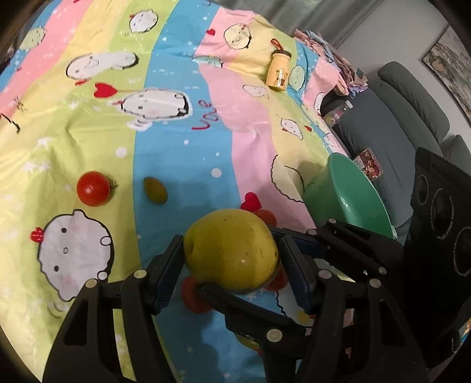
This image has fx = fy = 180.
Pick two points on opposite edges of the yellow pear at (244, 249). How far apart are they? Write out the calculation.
True size ≈ 5.4 cm
Edge pixels: (184, 255), (277, 247)
Apparent size = √((277 - 184)² + (255 - 247)²) = 93 px
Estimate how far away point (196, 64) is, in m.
0.356
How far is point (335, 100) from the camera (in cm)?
68.8
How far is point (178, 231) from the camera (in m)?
0.161
